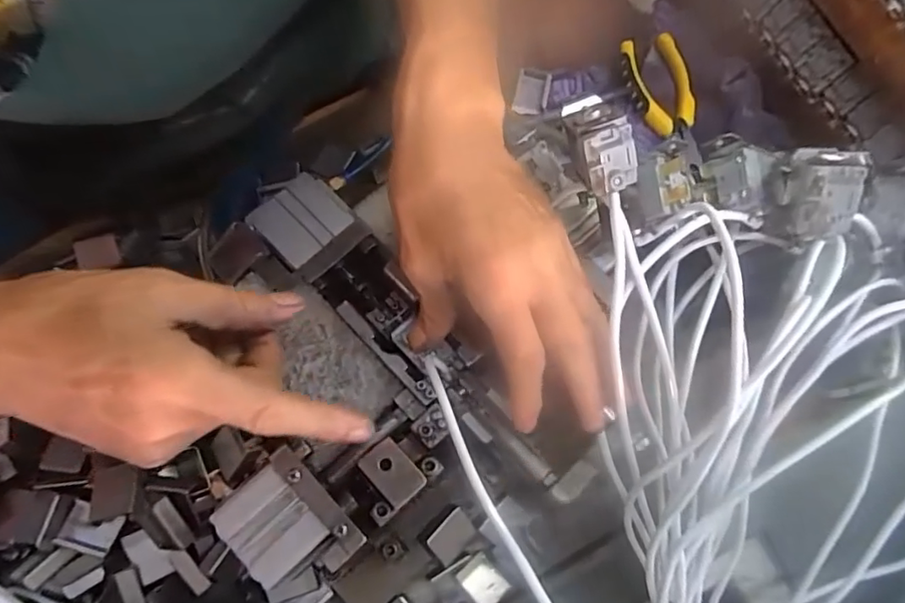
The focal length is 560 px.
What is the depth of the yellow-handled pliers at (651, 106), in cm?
43.9
